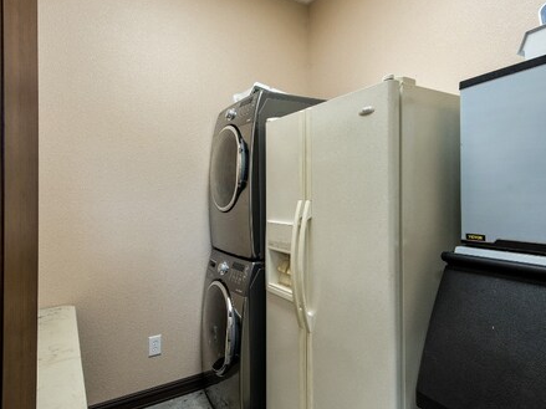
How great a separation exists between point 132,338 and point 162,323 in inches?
7.4

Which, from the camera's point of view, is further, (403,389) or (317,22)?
(317,22)

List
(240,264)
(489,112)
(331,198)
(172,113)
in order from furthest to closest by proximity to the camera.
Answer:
(172,113)
(240,264)
(331,198)
(489,112)

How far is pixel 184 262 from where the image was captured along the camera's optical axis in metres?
2.48

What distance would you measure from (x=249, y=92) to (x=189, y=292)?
1381 mm

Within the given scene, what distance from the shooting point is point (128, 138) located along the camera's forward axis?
2.31 metres

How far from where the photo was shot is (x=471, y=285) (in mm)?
997

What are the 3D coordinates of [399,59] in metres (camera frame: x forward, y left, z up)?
(2.06, -0.75, 0.86)

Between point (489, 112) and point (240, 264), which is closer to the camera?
point (489, 112)

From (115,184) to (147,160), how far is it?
0.24 m

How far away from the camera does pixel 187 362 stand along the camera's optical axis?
2.49m

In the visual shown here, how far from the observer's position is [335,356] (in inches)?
54.3

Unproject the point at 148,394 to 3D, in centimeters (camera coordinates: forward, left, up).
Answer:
(237, 78, -121)

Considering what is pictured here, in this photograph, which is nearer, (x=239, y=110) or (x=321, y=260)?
(x=321, y=260)

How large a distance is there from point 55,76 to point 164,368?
190 centimetres

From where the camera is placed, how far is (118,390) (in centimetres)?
230

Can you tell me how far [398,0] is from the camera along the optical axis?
2.05 metres

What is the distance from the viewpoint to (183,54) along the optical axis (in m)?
2.43

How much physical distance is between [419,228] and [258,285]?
0.99 metres

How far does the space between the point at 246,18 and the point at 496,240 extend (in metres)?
2.34

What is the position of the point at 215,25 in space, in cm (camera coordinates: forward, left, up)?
(253, 39, 126)

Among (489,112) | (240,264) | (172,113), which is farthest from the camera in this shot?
(172,113)

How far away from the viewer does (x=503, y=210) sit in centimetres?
100
